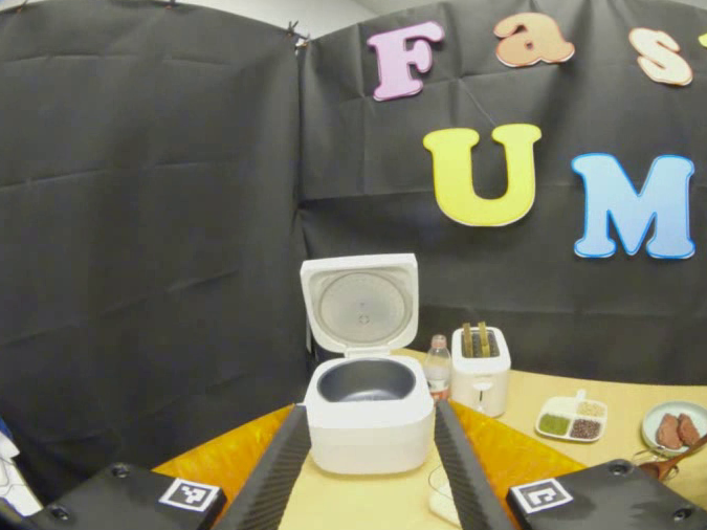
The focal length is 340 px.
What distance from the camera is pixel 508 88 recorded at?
801mm

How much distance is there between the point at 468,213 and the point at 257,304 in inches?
32.53

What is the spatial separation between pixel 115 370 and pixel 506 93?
153.9 centimetres

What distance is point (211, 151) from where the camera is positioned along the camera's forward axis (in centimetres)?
104.6

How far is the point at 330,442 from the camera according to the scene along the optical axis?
0.510 metres

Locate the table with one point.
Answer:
(373, 525)

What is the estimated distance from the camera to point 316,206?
1302 mm

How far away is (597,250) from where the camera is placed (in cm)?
73.3

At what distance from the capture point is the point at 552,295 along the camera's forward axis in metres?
0.834

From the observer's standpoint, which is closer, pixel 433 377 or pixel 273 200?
pixel 433 377

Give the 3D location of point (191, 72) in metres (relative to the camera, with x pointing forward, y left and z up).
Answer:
(0.935, 0.612, 0.794)

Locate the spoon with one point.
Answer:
(682, 456)

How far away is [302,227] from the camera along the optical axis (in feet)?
4.491

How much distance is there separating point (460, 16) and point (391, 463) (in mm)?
1486

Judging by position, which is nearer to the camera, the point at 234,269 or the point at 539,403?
the point at 539,403

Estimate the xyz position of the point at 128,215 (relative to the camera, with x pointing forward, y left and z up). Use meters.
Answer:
(0.847, 0.691, 0.167)

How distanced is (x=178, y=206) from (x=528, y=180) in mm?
1075

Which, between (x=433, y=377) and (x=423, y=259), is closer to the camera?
(x=433, y=377)

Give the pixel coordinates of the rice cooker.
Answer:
(367, 400)

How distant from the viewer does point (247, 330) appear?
1.178 meters
